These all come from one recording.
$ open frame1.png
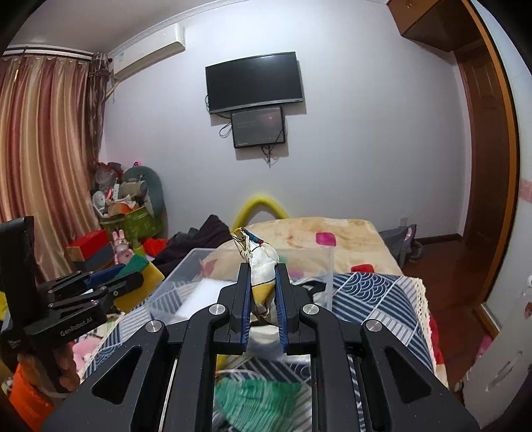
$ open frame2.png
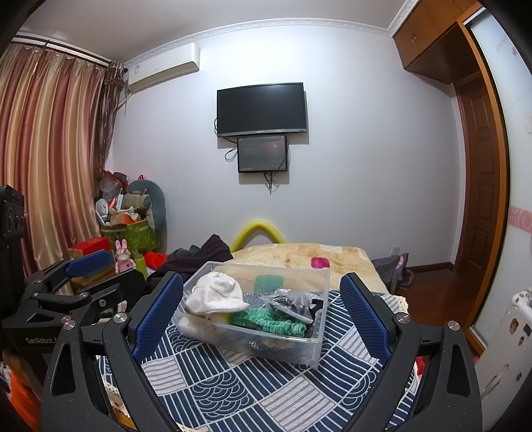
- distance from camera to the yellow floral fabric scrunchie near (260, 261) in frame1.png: 11.8 cm
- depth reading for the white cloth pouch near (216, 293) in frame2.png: 28.6 cm
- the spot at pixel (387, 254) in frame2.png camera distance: 161.4 cm
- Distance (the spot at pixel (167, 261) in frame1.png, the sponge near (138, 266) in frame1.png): 79.2 cm
